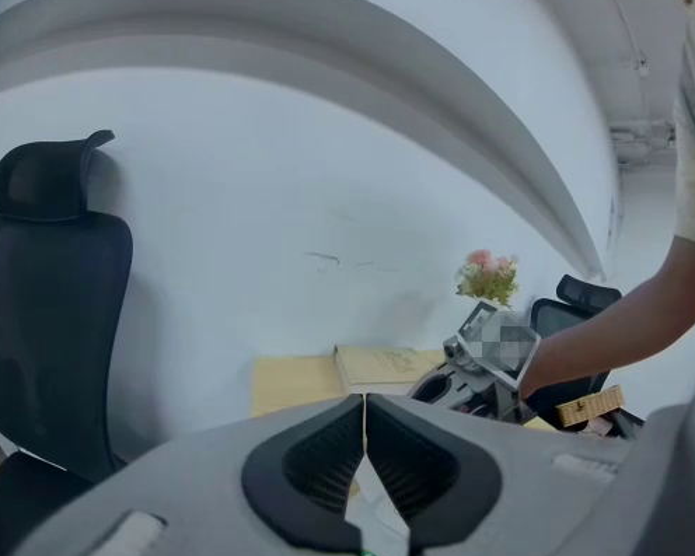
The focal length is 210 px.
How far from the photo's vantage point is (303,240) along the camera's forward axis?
45.6 centimetres

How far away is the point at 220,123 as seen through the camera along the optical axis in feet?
1.136

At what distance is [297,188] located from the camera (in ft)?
1.408

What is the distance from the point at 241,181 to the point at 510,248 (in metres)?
0.954

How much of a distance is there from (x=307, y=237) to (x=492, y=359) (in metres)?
0.404

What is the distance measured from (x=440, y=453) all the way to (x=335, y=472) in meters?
0.049

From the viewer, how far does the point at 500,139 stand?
524 millimetres

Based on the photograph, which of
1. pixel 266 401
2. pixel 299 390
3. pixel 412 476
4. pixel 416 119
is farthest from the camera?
pixel 416 119

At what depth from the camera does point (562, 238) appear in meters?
0.957

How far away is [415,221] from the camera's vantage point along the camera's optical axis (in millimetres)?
543

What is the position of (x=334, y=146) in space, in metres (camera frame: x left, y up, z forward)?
(0.034, 0.293, 0.433)

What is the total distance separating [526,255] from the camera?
795 millimetres

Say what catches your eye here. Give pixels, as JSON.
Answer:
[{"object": "pack", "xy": [380, 532]}]

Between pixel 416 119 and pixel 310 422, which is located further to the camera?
pixel 416 119

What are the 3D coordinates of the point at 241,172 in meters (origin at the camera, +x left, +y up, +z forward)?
(0.213, 0.210, 0.384)

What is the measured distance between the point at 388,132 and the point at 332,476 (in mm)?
609

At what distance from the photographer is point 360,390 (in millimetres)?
380
